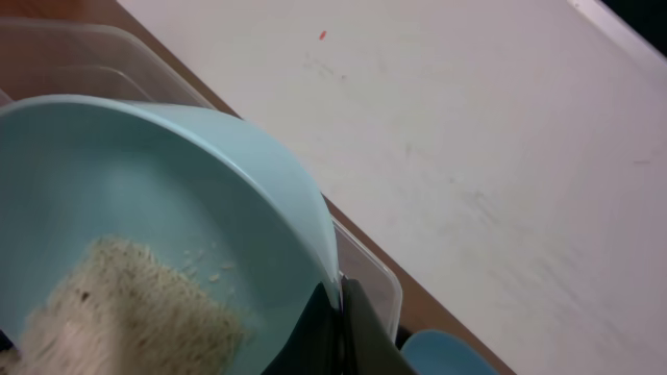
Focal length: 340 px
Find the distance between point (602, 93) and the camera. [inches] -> 13.9 in.
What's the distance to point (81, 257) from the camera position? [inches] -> 4.9 in.
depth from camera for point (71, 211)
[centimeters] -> 11.9 cm.
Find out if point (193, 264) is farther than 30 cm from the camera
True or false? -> False.
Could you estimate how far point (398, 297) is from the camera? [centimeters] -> 26.5 cm.
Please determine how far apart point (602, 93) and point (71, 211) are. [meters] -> 0.460 m.
